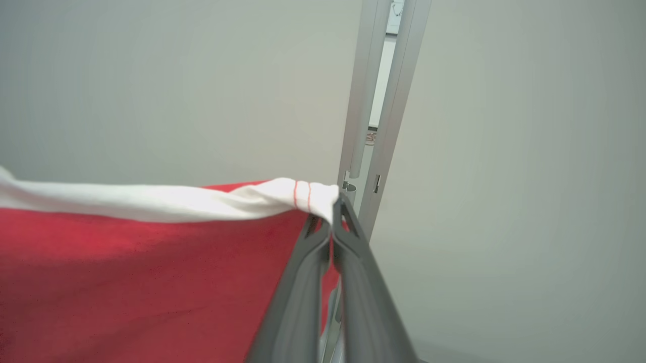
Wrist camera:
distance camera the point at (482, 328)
57.3 cm.

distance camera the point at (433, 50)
33.4 cm.

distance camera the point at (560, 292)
47.9 cm.

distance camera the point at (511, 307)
52.6 cm.

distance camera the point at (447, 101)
36.1 cm.

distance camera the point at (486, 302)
53.4 cm.

